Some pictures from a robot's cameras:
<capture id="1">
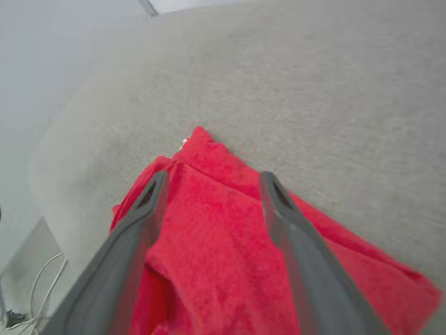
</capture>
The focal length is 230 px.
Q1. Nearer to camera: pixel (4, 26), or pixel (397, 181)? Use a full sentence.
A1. Of pixel (397, 181) and pixel (4, 26), the one nearer the lens is pixel (397, 181).

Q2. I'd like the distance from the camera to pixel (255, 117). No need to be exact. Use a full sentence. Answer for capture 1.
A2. The estimated depth of pixel (255, 117) from the camera is 23 cm.

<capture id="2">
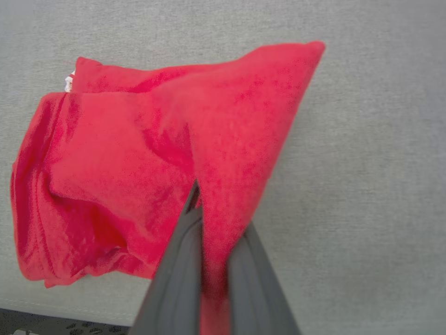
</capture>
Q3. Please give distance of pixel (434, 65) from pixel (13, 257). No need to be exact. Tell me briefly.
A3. The straight-line distance between pixel (434, 65) and pixel (13, 257) is 43 cm.

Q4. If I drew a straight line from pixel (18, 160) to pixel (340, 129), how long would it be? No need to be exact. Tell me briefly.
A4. Pixel (18, 160) and pixel (340, 129) sit about 28 cm from each other.

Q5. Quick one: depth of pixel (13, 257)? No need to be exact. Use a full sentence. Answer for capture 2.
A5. From the look of it, pixel (13, 257) is 20 cm from the camera.

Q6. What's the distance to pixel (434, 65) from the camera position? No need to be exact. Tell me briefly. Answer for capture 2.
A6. The depth of pixel (434, 65) is 20 cm.

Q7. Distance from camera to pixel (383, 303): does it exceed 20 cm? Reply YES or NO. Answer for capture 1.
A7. NO

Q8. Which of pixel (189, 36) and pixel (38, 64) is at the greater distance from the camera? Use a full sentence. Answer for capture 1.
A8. Depth comparison of pixel (189, 36) and pixel (38, 64): the farther is pixel (38, 64).

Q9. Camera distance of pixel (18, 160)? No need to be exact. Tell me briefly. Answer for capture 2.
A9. The distance from the camera to pixel (18, 160) is 19 cm.

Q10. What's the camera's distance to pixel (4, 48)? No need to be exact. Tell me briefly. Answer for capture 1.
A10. Pixel (4, 48) is at a depth of 61 cm.

